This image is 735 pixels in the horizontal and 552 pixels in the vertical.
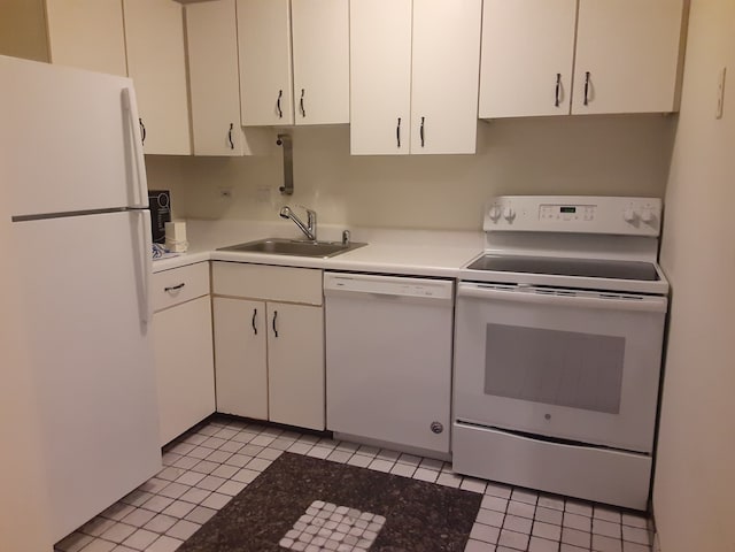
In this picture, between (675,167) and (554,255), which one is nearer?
(675,167)

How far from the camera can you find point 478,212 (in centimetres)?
282

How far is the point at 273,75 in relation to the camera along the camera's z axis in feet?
9.21

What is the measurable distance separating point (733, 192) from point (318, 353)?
6.06 ft

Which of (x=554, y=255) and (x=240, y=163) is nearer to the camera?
(x=554, y=255)

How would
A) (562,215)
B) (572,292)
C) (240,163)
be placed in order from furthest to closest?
(240,163) → (562,215) → (572,292)

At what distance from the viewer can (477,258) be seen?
8.51 ft

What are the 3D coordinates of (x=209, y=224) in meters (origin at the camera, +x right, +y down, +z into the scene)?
(-0.98, -0.32, 3.43)

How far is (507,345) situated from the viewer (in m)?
2.27

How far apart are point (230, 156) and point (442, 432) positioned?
2.02 metres

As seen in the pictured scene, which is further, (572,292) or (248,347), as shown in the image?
(248,347)

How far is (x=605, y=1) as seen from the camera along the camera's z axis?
2178 mm

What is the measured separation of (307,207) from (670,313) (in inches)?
76.3

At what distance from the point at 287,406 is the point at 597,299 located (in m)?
1.55

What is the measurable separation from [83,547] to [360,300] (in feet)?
4.65

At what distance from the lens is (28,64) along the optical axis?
5.55 ft

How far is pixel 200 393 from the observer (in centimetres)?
280

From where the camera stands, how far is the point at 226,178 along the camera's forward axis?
3367mm

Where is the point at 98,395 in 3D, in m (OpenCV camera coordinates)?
(-0.98, 0.43, 2.02)

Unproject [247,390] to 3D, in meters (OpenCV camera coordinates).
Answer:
(-0.62, 0.59, 2.85)

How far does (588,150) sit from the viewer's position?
2.59 m

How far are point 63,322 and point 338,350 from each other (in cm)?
118

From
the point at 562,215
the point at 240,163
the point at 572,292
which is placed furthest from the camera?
the point at 240,163
